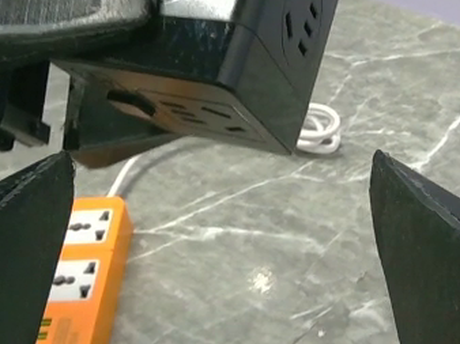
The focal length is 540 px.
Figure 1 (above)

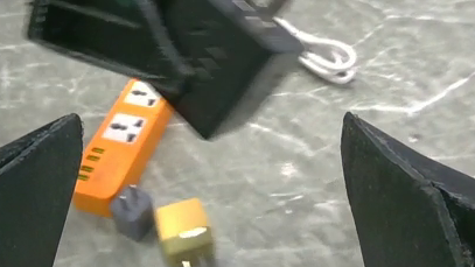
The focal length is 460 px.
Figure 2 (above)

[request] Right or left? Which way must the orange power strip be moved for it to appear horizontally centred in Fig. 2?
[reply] Right.
